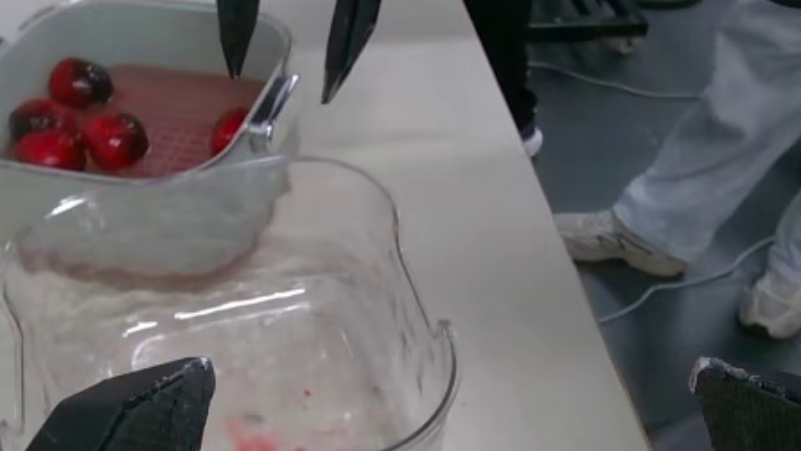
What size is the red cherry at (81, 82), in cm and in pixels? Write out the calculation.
Physical span ≈ 3.1 cm
Endpoints: (49, 82), (110, 82)
Apparent span = 110 - 49 = 61 px
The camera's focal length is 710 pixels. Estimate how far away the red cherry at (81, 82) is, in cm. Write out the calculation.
Depth = focal length × physical span / apparent span = 710 × 3.1 / 61 = 36.1 cm
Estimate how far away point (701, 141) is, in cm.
120.2
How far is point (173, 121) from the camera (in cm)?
39.4
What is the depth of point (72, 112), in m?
0.376
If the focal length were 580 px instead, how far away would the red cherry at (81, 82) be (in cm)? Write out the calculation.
Depth = focal length × physical span / apparent span = 580 × 3.1 / 61 = 29.5 cm
